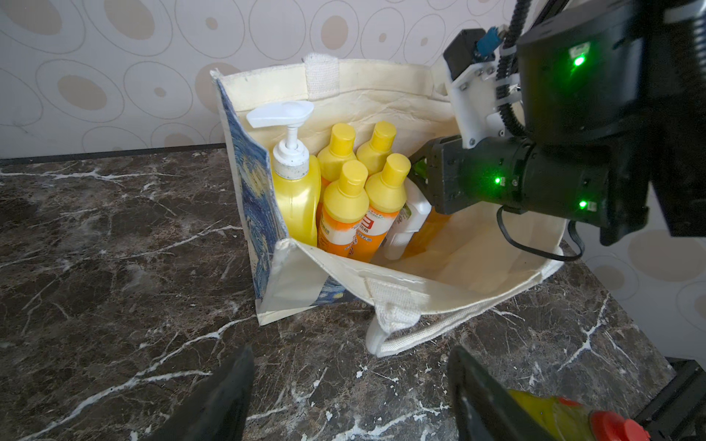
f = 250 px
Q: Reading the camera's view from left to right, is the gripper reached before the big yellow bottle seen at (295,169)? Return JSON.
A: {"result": "no"}
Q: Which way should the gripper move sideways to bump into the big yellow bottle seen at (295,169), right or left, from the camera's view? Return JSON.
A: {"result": "left"}
